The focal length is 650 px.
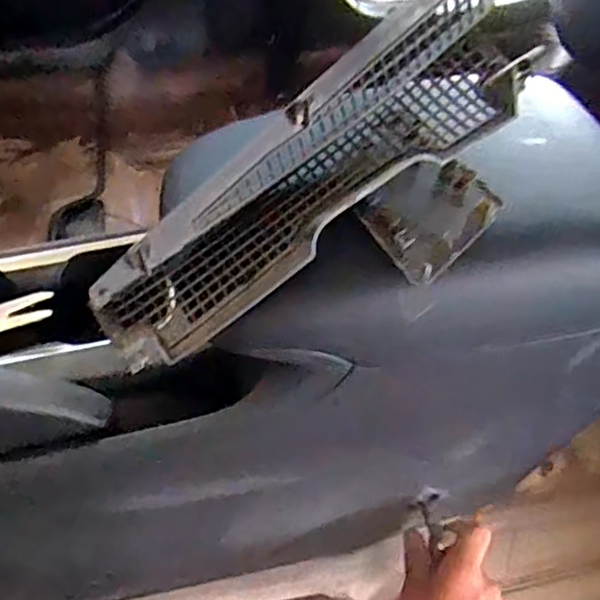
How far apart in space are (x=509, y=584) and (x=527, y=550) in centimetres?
3.7

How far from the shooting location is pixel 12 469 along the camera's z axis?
0.363 meters

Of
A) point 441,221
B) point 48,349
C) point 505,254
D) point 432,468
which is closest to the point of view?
point 441,221

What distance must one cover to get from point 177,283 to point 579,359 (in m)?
0.242

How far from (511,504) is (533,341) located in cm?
31.6

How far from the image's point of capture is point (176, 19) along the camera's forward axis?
968mm

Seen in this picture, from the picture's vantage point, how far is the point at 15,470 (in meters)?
0.363

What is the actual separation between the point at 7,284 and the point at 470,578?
1.272ft

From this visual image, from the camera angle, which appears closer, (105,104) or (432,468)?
(432,468)

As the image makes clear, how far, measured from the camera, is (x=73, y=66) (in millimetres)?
986

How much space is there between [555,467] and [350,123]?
451 millimetres

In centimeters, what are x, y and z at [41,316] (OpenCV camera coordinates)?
(-16.1, 1.0, 40.0)

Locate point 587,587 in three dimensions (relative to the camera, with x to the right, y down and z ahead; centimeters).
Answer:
(28.2, 28.3, 64.9)

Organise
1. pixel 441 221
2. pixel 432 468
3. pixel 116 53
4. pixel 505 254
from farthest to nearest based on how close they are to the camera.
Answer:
pixel 116 53
pixel 432 468
pixel 505 254
pixel 441 221

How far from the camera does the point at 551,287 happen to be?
1.159 ft

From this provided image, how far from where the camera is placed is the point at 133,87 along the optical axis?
1004mm

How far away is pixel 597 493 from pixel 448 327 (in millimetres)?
402

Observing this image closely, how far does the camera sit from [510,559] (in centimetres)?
63.2

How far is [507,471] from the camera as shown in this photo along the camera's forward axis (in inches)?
21.52

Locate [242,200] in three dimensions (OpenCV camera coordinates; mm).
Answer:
(-28, -49, 315)

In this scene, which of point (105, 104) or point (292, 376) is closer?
point (292, 376)

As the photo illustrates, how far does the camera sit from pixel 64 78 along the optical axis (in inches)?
39.10
